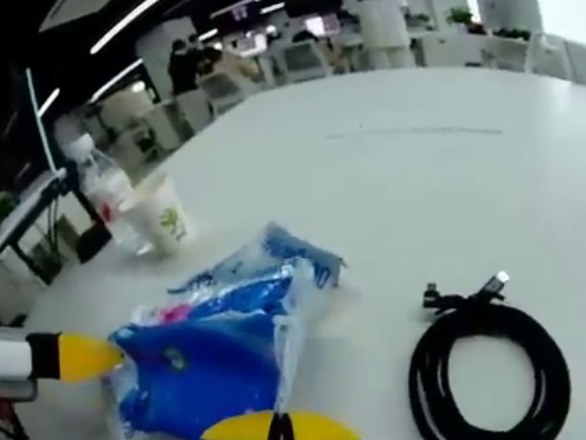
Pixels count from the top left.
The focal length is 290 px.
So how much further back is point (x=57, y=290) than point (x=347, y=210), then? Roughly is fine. By about 3 inches.
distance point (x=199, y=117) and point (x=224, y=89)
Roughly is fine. Somewhere around 30 inches.
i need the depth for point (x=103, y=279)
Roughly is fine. 14 inches from the camera.
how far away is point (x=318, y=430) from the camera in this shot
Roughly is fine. About 3 inches from the camera.
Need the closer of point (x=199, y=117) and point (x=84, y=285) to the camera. Pretty sure it's point (x=84, y=285).
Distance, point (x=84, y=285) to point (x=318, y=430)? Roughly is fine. Roughly 17 inches.
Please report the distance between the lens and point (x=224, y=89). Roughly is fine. About 101 inches.
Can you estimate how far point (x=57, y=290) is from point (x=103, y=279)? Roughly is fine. ~6 inches
